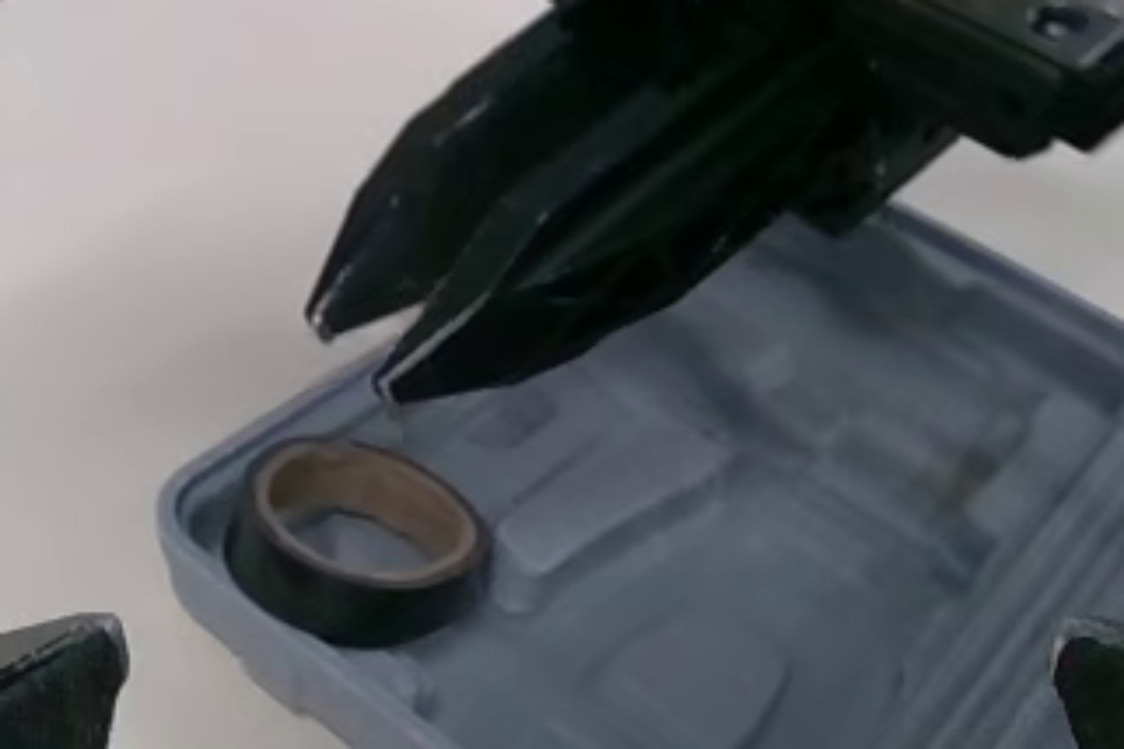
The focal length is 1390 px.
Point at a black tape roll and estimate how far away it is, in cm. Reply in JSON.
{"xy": [341, 607], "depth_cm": 21.7}
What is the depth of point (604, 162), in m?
0.177
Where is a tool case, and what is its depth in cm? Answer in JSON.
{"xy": [810, 519], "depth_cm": 26.5}
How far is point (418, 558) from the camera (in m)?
0.240
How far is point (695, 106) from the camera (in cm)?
18.0
